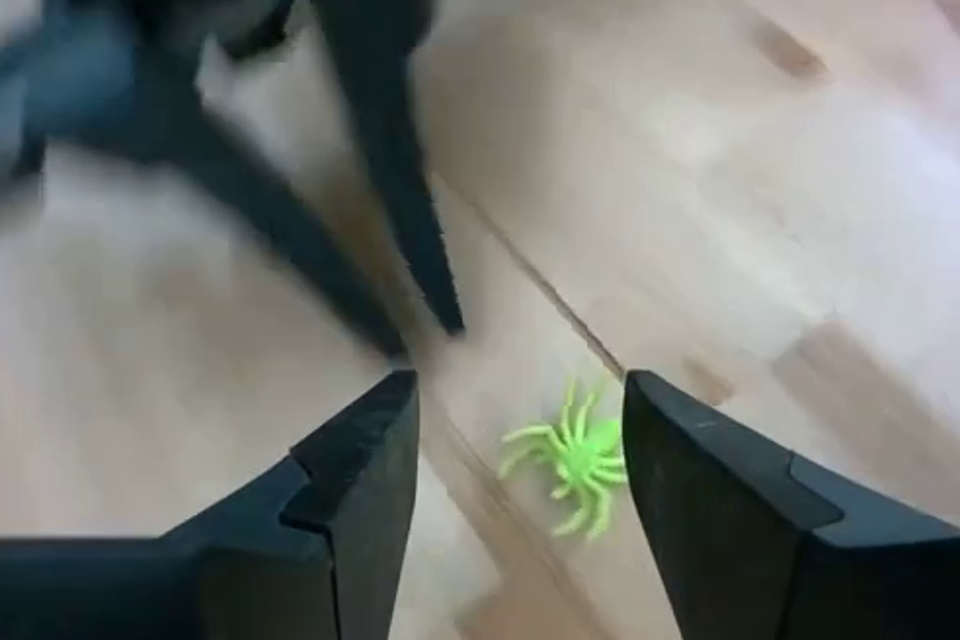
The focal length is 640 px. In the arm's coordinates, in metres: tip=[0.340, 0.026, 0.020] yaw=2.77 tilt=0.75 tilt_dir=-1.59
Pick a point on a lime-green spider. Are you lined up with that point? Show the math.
Lime-green spider: pixel (576, 443)
Where the gripper would land if lowered straight down: (568, 433)
Offset right in the picture: about 0.002 m
Offset up in the picture: about -0.002 m
Picture right, in the arm's axes = (cos(yaw), sin(yaw)) = (cos(2.77), sin(2.77)) = (-0.932, 0.363)
Picture up, in the arm's axes = (-sin(yaw), cos(yaw)) = (-0.363, -0.932)
Move = offset right * picture right + offset up * picture up = 0.002 * (-0.932, 0.363) + (-0.002) * (-0.363, -0.932) = (-0.001, 0.003) m
Goal = tip + move = (0.340, 0.026) + (-0.001, 0.003) = (0.339, 0.029) m
Distance to move = sqrt((-0.001)^2 + 0.003^2) = 0.003 m
Lined up (within 0.02 m)? 0.003 < 0.02, so yes
